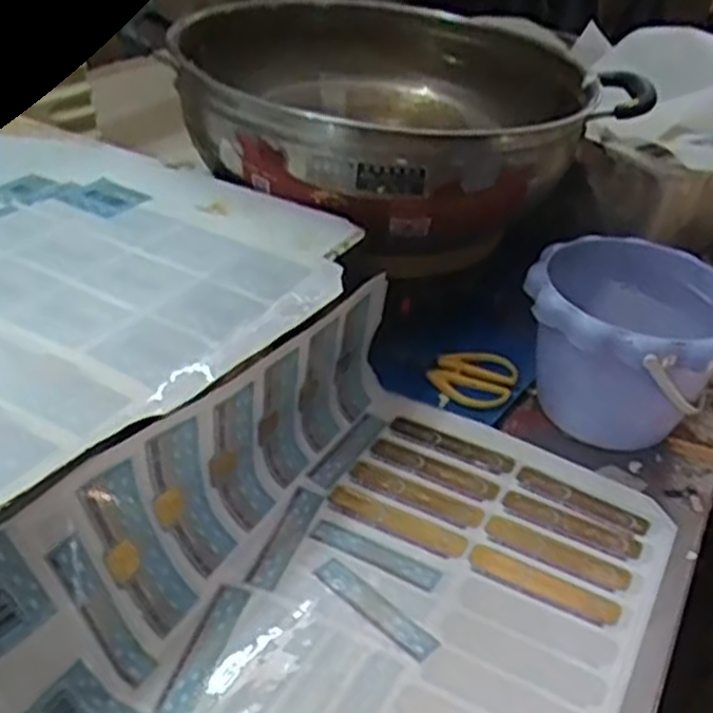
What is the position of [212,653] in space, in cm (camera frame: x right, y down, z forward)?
(-7.5, 15.5, 43.7)

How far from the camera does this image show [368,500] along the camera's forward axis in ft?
1.769

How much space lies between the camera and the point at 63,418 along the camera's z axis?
1.270 ft

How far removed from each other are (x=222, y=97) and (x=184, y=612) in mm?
327

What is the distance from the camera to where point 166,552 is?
1.503 feet

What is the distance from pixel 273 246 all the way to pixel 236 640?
0.234m

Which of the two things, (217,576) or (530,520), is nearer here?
(217,576)

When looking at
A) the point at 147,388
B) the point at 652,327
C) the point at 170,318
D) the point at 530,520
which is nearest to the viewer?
the point at 147,388

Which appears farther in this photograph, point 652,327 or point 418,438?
point 652,327

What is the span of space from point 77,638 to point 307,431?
20.7 cm

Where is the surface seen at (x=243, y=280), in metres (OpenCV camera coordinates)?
(-0.065, -0.044, 0.494)

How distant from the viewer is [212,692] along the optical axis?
417 mm

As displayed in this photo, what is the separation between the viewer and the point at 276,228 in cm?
54.8

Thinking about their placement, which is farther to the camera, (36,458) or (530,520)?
(530,520)

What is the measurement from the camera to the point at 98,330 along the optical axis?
0.443 metres

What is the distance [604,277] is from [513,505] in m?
0.227

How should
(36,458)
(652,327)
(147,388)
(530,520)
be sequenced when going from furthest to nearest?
(652,327) > (530,520) > (147,388) > (36,458)

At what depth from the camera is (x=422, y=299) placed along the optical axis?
2.212 ft

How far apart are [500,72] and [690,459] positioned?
1.323 ft

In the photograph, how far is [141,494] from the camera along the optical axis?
44.4 centimetres

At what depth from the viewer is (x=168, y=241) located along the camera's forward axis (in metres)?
0.526

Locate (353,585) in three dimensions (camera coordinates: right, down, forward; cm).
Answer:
(-0.1, 13.2, 47.9)

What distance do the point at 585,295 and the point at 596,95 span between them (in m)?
0.160
